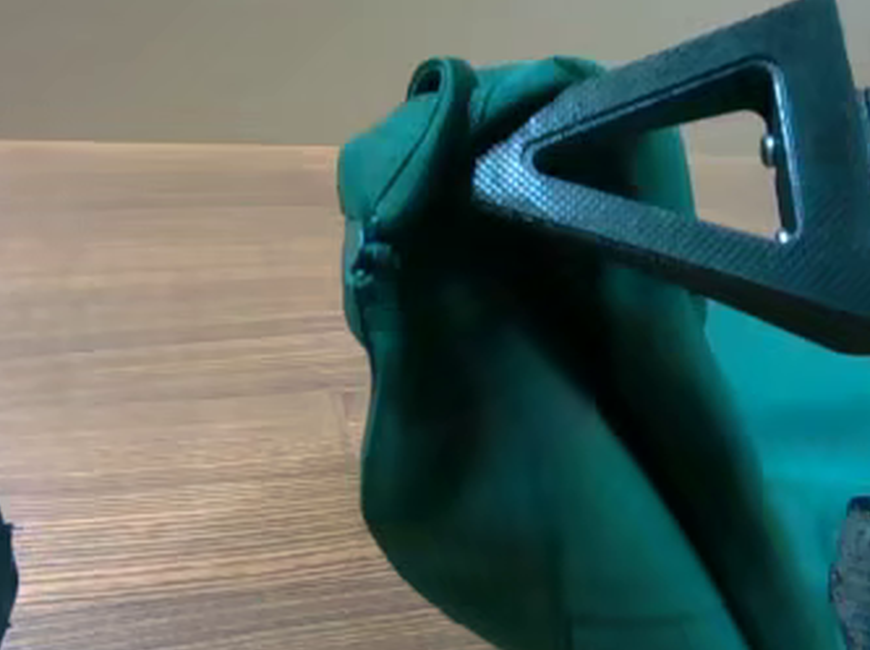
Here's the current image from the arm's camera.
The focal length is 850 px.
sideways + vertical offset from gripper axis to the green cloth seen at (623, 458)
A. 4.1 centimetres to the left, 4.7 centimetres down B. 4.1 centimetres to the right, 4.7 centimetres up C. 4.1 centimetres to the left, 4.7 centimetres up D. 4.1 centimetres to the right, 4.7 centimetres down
D
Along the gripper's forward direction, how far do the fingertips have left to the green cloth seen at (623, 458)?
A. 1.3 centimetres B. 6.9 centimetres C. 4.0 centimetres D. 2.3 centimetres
B
